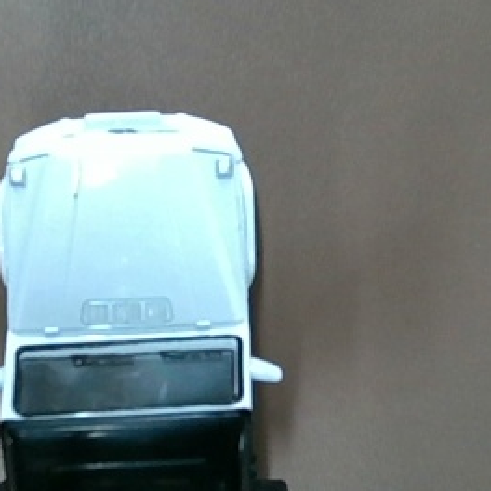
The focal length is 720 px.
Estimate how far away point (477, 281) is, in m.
0.17
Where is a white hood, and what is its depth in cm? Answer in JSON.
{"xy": [127, 248], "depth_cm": 13.3}
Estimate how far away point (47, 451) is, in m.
0.12
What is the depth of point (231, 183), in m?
0.14
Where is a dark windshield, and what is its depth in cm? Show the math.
Pixel: (129, 376)
Opposite edges: (14, 384), (238, 369)
Span in the image = sqrt((238 - 14)^2 + (384 - 369)^2) = 225 px
Real span ≈ 4.0 cm
Distance = focal length * real span / span in the image = 720 * 4.0 / 225 = 12.8 cm
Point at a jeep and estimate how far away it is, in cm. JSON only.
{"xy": [127, 315], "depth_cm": 13.2}
